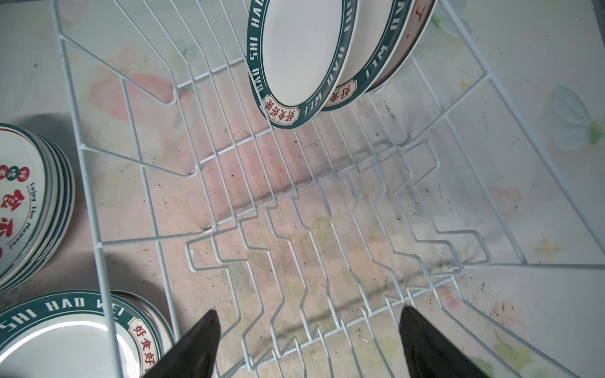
In this picture, how far from the camera is pixel 516,28? Report lengths in cm. Digits only. 29.5
Depth to pixel 342,340, please. Report lengths in cm. Digits only. 24.0
Depth reading at pixel 277,357? Report lengths in cm. Digits only. 24.2
Check which of pixel 238,80 and pixel 523,245 is farther from the camera. pixel 238,80
Let me know the depth of pixel 408,270. Report lengths in cm. Digits only. 24.7
How much distance separates the camera from pixel 225,73? Report lengths in cm. Digits only. 31.6
Distance, pixel 225,73 to pixel 408,270? Report lengths in cm. Digits only. 35.4
